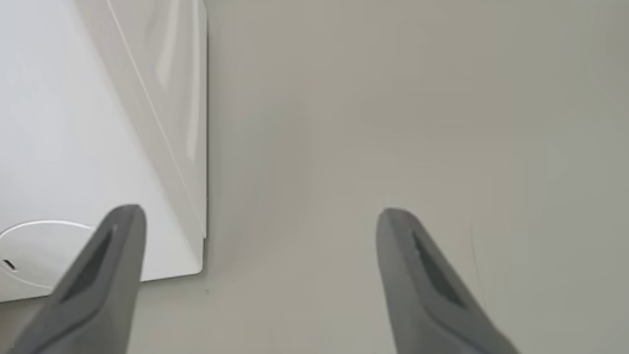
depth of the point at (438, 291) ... 0.090 m.
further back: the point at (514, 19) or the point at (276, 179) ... The point at (514, 19).
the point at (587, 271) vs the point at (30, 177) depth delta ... 0.097 m.
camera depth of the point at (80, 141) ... 0.361 m.
